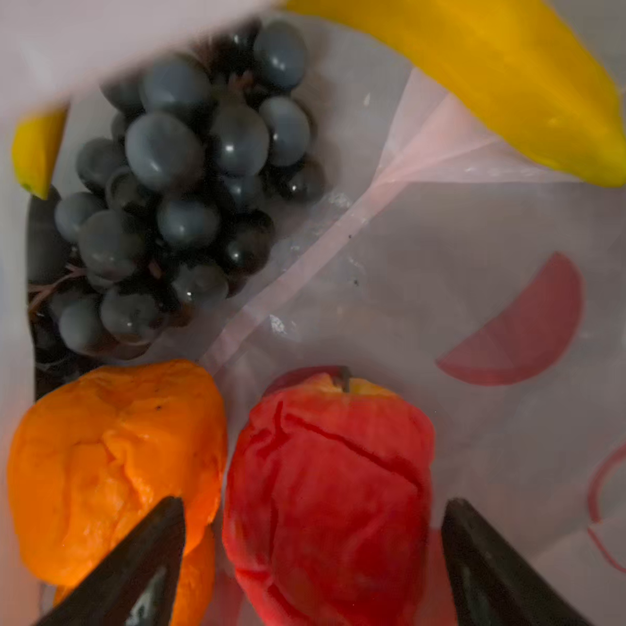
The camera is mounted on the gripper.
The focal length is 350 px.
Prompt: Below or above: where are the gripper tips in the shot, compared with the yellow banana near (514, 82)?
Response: below

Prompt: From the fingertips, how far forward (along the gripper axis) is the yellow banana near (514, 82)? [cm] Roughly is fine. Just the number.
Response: 6

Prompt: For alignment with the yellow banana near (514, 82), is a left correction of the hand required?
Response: no

